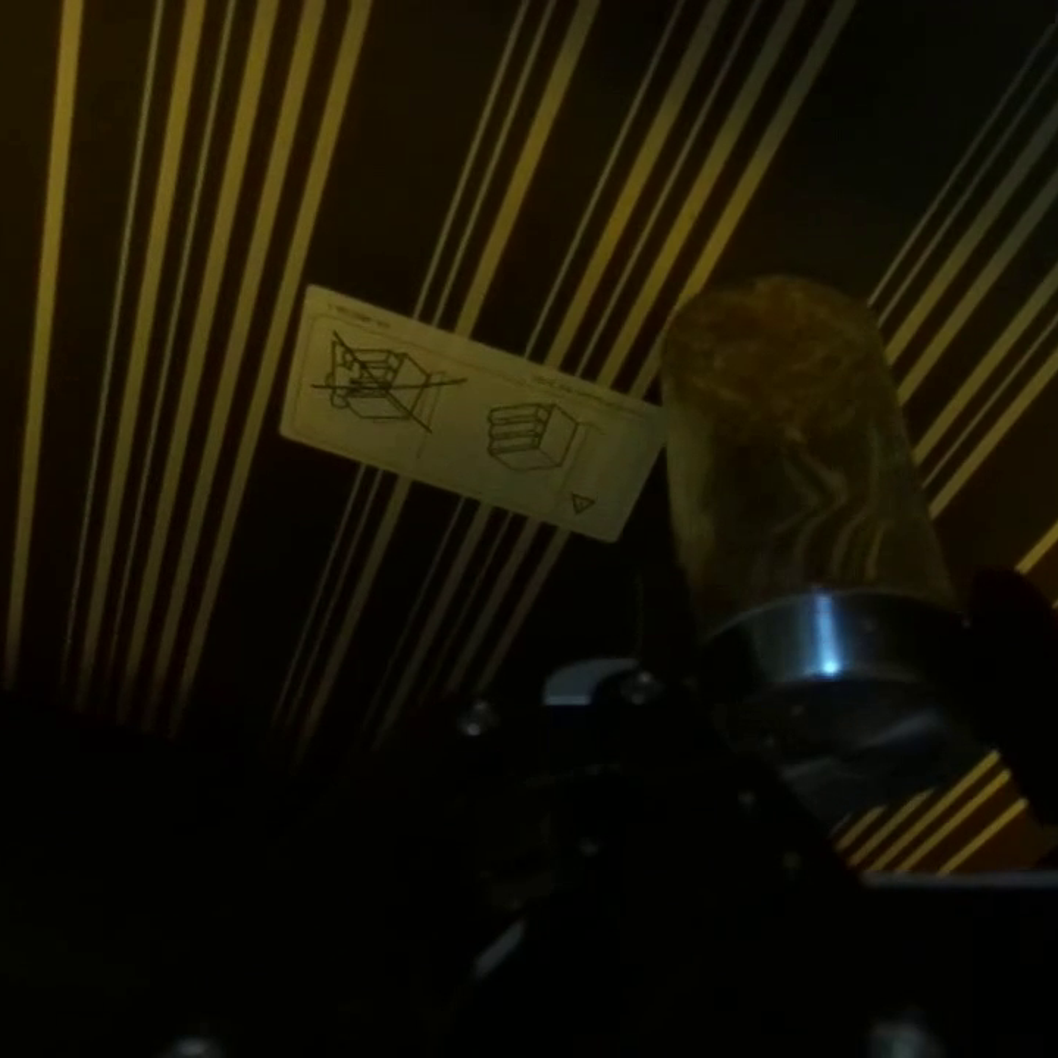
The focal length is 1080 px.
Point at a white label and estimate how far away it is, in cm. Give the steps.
Position in the image: (475, 413)
Endpoints: (292, 359), (646, 478)
Size in pixels = √((646 - 292)² + (478 - 359)²) = 373 px
Real size ≈ 10.0 cm
Distance = focal length · real size / size in pixels = 1080 · 10.0 / 373 = 29.0 cm
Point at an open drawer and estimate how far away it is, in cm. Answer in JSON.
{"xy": [119, 369], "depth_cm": 29.0}
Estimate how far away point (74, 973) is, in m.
0.318
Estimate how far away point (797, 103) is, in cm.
23.4
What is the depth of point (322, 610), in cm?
34.6
